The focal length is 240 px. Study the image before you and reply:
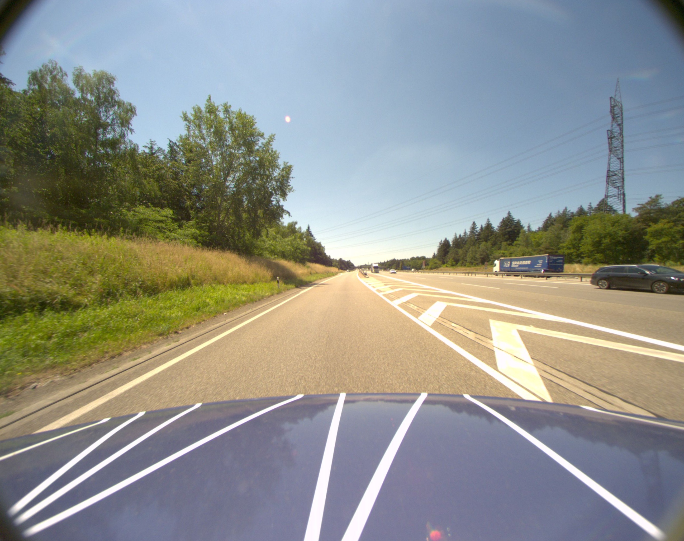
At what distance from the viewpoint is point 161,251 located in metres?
11.4

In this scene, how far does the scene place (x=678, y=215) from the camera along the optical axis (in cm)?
5500

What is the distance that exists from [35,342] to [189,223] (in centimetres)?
3237

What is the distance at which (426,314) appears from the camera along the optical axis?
9.05 m

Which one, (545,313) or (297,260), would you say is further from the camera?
(297,260)

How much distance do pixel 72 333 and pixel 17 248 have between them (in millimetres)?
3246

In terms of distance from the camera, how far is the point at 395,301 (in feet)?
43.6

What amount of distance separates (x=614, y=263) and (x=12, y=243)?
88148mm

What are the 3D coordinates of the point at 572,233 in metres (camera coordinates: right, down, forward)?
(67.06, -11.56, 70.38)

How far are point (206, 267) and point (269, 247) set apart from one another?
27.6 m

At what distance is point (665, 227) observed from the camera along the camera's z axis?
152 feet

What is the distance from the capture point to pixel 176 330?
246 inches

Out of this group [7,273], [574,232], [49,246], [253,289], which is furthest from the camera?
[574,232]

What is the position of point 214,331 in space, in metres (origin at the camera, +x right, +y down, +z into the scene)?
(-3.77, 1.69, 7.02)

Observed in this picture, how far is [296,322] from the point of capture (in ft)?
25.8

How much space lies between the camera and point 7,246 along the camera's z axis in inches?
232

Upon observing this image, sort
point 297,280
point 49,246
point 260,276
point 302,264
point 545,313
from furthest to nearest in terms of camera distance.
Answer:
point 302,264, point 297,280, point 260,276, point 545,313, point 49,246

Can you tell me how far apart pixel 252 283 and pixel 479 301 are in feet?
46.2

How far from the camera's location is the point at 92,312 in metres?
5.94

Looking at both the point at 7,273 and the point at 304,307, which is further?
the point at 304,307

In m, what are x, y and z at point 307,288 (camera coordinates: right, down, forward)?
(-3.26, 1.42, 22.11)

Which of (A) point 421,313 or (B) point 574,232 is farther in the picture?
(B) point 574,232

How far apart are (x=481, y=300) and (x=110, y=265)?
15756 mm
